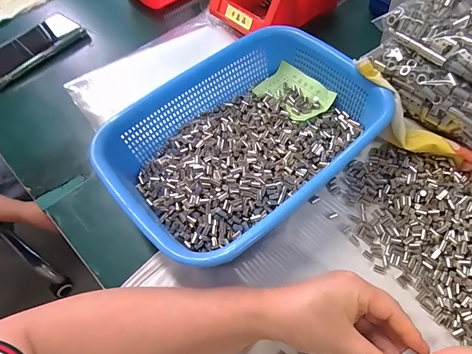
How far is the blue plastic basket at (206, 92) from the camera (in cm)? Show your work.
Edges: (133, 222), (341, 53)
Physical size ≈ 30.1 cm
Size in pixels = √((341 - 133)² + (222 - 53)²) = 268 px
Focal length ≈ 320 px
Distance from the camera = focal length × physical size / size in pixels = 320 × 30.1 / 268 = 35.9 cm
